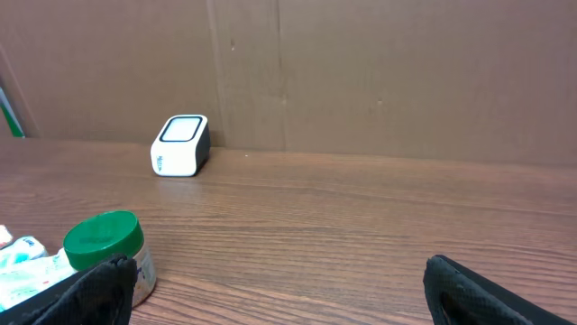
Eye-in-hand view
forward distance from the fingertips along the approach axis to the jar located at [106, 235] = 15.1 cm
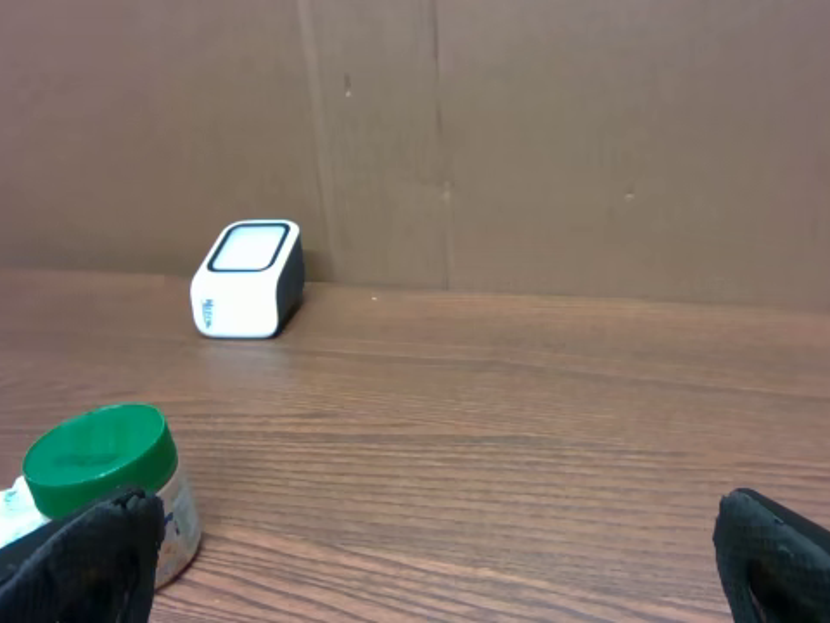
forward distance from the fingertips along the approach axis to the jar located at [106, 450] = 15.1 cm
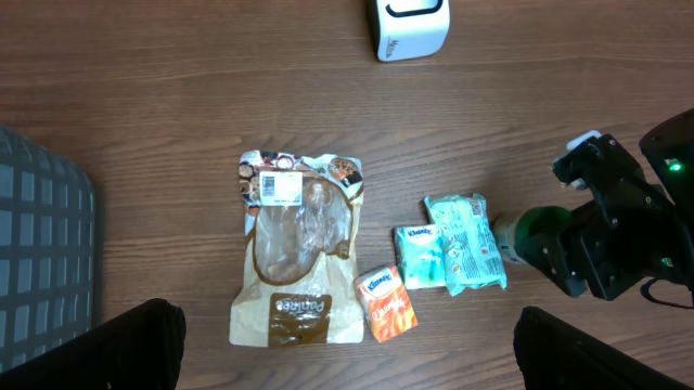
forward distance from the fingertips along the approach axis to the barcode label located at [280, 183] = 30.4 cm
